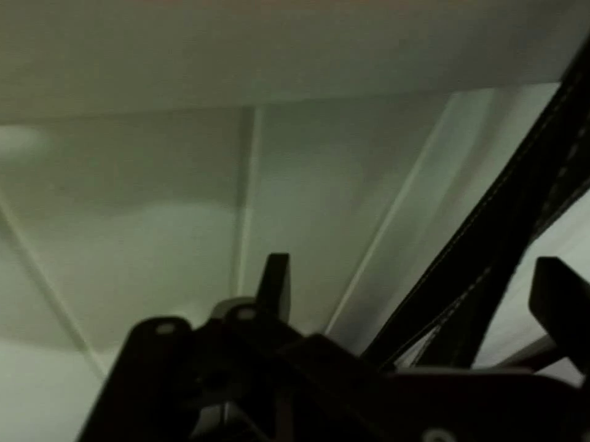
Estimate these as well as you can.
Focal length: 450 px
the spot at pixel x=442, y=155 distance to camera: 8.3 inches
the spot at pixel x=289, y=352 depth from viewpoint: 3.7 inches
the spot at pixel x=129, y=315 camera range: 8.8 inches
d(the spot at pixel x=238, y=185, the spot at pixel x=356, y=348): 12.8 inches
